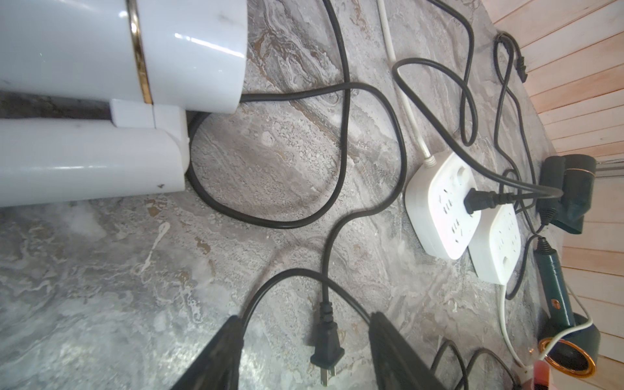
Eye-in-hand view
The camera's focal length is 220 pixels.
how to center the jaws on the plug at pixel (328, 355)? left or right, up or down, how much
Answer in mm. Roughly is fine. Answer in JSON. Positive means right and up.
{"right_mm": 16, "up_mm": -76}

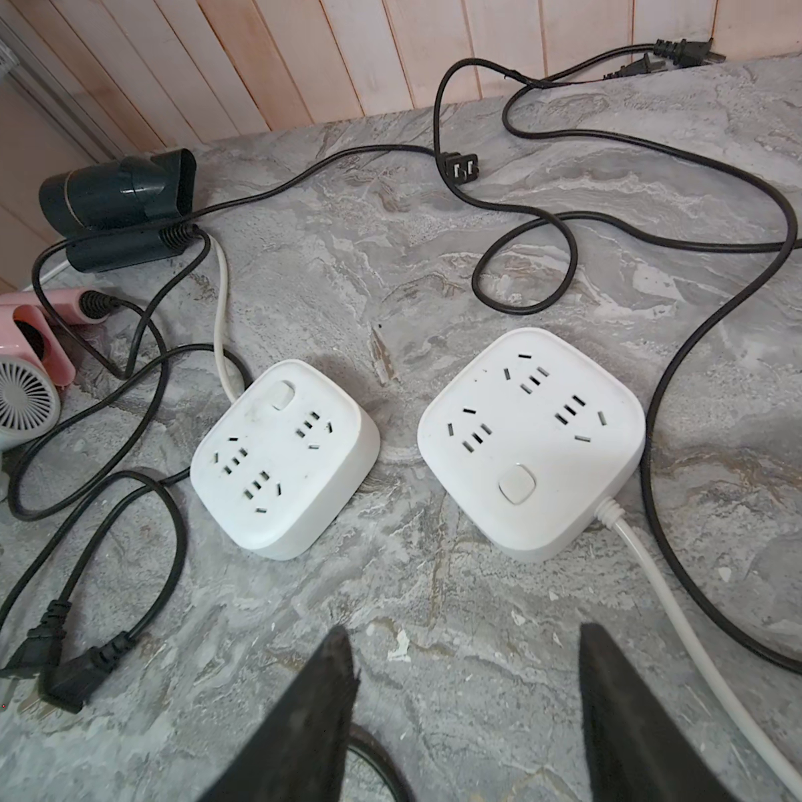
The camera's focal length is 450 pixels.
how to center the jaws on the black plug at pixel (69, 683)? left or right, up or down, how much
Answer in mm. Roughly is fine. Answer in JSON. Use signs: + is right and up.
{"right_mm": -218, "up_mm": -152}

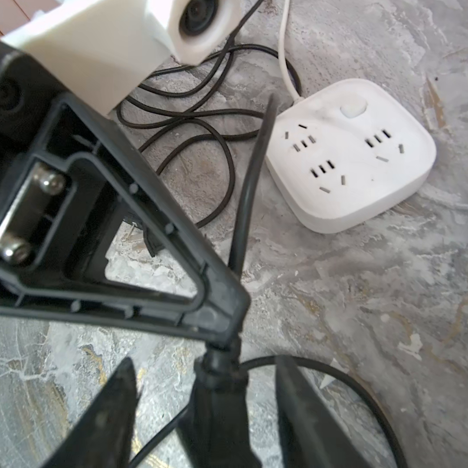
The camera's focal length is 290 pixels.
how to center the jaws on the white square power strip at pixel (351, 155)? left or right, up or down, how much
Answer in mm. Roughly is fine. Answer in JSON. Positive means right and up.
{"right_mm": 99, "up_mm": 28}

